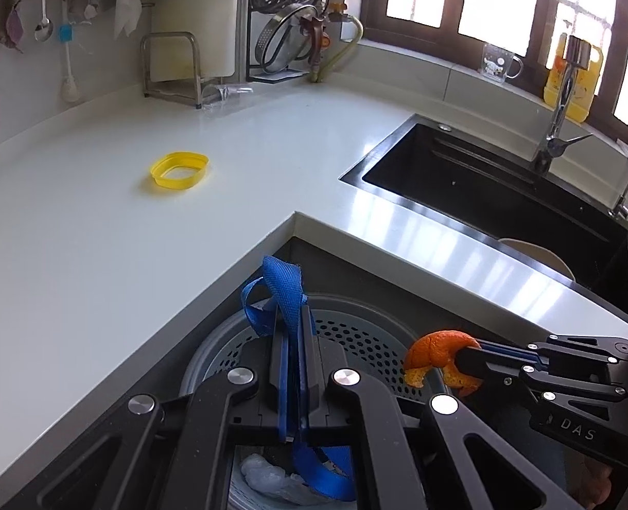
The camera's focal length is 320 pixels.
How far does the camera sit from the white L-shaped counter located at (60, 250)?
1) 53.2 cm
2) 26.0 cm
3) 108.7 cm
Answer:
2
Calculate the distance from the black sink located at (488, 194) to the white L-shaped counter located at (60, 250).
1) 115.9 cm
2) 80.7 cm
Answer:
2
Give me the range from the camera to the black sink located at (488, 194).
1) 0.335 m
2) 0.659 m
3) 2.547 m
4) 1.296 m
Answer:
2
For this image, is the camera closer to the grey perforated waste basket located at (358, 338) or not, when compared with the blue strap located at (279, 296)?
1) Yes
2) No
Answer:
2
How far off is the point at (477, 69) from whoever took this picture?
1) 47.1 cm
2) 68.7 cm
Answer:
2
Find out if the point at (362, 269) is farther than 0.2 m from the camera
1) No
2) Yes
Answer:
2
